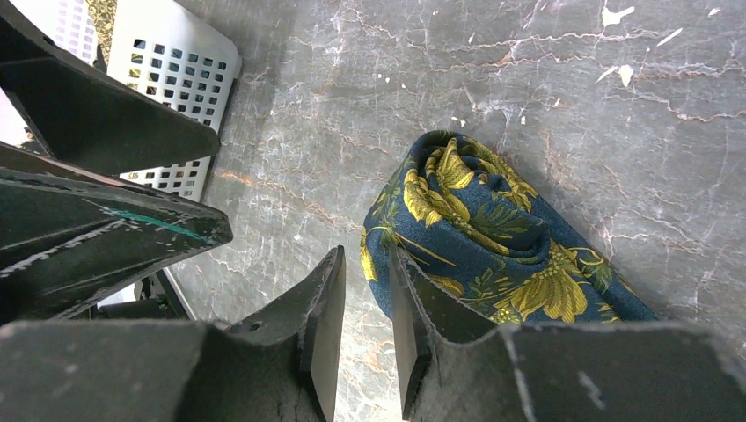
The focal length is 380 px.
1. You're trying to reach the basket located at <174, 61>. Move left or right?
Should be left.
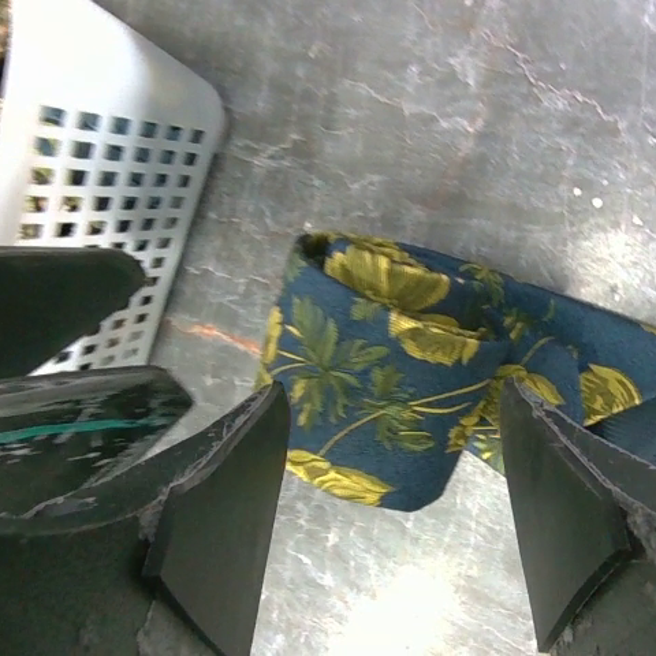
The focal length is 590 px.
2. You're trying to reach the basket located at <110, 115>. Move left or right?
Should be left.
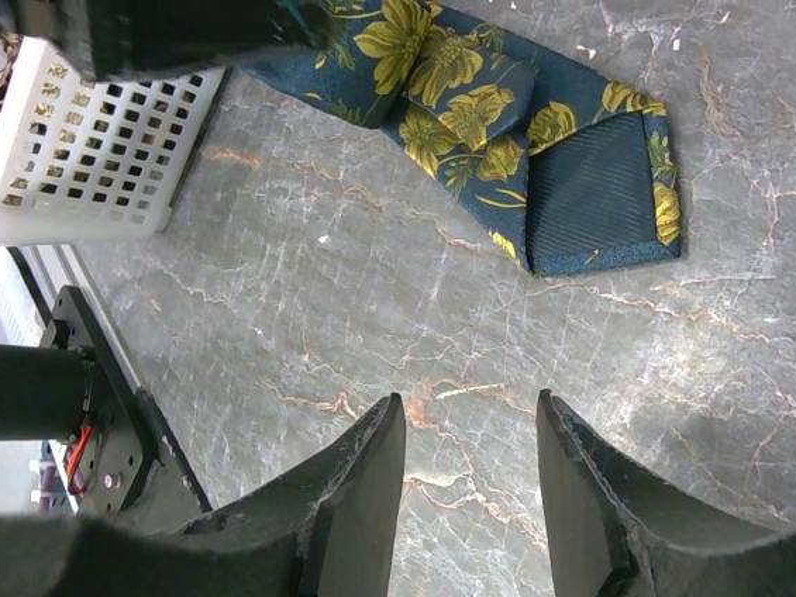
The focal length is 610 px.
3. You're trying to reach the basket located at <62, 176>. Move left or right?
Should be left.
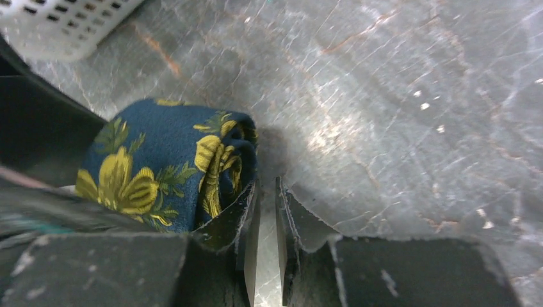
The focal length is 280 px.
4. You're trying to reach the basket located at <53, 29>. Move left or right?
Should be left.
